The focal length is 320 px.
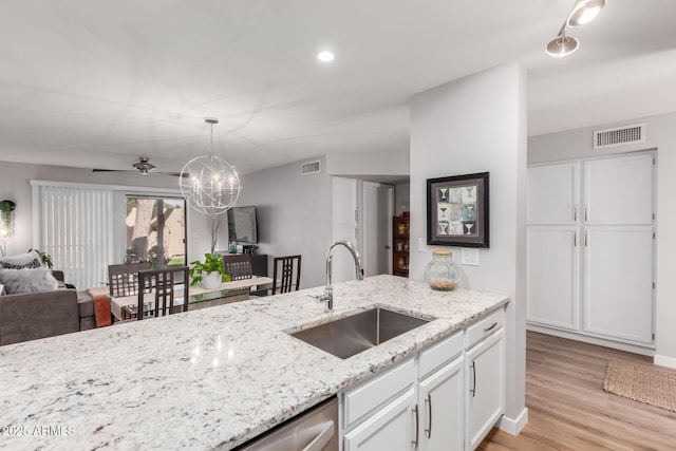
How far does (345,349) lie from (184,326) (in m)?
0.85

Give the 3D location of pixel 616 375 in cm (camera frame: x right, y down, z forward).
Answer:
(252, 136, 293)

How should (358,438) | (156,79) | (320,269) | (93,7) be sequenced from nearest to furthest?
(358,438) < (93,7) < (156,79) < (320,269)

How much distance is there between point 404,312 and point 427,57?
5.34 ft

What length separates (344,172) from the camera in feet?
16.9

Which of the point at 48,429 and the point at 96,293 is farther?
the point at 96,293

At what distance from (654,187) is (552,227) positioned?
38.1 inches

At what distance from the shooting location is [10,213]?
5.42 meters

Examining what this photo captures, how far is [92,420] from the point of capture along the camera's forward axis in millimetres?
792

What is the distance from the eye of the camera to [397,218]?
5977 millimetres

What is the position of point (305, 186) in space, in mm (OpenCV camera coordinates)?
(-550, -667, 5512)

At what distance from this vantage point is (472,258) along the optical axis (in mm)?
2311

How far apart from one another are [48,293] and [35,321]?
0.28m

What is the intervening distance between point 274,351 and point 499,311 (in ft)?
5.04

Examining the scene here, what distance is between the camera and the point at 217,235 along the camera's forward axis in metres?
7.57

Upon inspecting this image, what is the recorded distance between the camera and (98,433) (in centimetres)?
74

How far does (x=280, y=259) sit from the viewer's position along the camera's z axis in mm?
3756

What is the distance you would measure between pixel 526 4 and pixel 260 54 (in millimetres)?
1514

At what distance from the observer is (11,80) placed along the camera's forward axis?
2395mm

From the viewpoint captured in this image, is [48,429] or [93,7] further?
[93,7]

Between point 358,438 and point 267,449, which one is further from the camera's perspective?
point 358,438

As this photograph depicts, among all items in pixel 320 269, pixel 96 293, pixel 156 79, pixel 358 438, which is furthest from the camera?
pixel 320 269

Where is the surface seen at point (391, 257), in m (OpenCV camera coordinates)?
(1.04, 0.62, 6.28)
